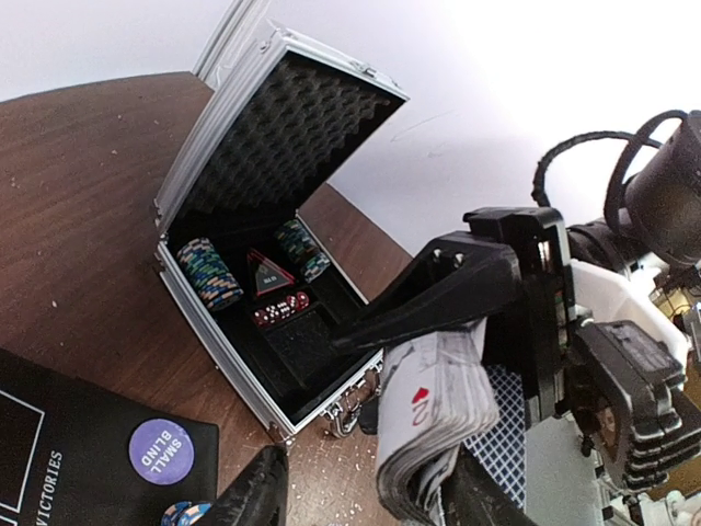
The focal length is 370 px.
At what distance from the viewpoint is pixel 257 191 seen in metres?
0.38

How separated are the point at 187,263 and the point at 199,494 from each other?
0.639 feet

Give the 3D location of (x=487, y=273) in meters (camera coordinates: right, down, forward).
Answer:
(0.046, 0.000, 0.129)

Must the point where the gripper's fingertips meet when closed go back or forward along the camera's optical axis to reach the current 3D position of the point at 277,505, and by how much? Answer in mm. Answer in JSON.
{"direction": "back", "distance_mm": 22}

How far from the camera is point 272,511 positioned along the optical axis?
67 mm

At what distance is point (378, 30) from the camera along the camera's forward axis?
0.58 meters

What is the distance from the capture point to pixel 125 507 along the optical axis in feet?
0.56

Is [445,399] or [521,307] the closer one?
[445,399]

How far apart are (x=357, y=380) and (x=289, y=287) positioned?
0.13m

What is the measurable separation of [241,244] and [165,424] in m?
0.22

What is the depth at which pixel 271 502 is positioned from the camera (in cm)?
6.7

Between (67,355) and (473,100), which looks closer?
(67,355)

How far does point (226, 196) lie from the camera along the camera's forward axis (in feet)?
1.14

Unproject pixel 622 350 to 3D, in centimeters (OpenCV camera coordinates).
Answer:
(7.4, 2.2, 8.5)

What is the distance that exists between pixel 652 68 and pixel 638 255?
1.908ft

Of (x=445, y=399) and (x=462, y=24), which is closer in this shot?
(x=445, y=399)

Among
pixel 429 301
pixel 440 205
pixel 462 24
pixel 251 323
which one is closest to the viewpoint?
pixel 429 301

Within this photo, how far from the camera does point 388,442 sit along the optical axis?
0.290 ft

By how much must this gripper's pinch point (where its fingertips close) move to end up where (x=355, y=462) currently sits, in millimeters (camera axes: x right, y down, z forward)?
(-6, 130, 230)

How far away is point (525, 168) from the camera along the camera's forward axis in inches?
23.91

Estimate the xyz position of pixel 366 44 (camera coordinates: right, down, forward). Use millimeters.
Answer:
(10, -425, 594)

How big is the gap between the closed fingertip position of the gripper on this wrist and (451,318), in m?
0.06

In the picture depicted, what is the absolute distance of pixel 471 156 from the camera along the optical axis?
2.063 feet

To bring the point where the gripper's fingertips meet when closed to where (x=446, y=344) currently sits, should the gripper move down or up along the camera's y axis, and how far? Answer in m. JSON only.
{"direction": "up", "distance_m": 0.028}

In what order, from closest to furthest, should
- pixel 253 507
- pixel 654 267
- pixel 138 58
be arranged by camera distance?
pixel 253 507, pixel 654 267, pixel 138 58

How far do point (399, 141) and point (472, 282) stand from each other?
23.02 inches

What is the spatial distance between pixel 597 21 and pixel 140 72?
790 millimetres
